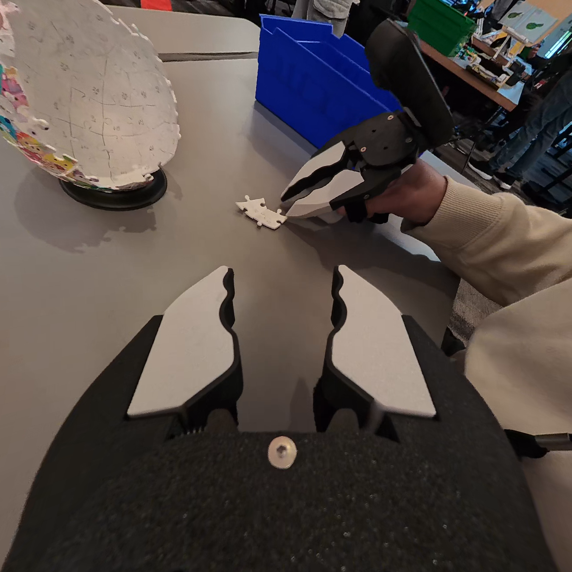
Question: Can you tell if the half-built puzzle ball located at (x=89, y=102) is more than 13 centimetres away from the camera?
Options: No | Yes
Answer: Yes

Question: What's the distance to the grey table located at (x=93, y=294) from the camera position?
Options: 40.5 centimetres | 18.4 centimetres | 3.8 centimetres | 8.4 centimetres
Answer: 18.4 centimetres

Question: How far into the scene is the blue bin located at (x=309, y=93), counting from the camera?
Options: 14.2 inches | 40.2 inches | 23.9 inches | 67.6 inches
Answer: 14.2 inches

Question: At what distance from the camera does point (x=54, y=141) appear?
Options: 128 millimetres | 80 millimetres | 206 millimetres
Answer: 206 millimetres

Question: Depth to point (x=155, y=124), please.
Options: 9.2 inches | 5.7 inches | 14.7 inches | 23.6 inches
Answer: 9.2 inches

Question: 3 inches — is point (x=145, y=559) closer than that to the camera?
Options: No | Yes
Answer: Yes

